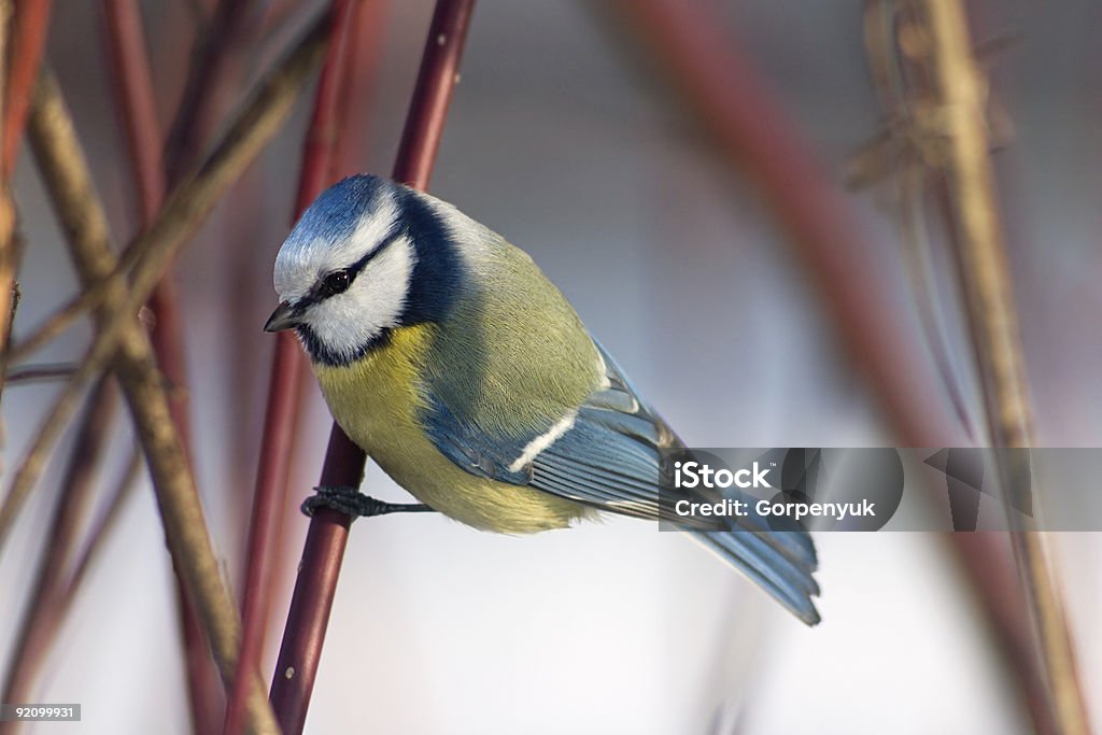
How much further away from here is the surface at (870, 516) than the surface at (250, 618)? Roughly is fine.
Answer: About 57 mm further away.
Which is more close to camera, the blue tit or the surface at (2, 23)?
Answer: the surface at (2, 23)
Estimate the true distance between the surface at (2, 23) and the blue tit near (485, 378). Roughly is fine.
Answer: Just about 110 mm.
How far back from the lens is the surface at (383, 323)? Roughly is fine.
Answer: Roughly 258 mm from the viewpoint.
dist the surface at (383, 323) to the surface at (250, 618)? Roughly is fine.
Answer: Approximately 98 mm.
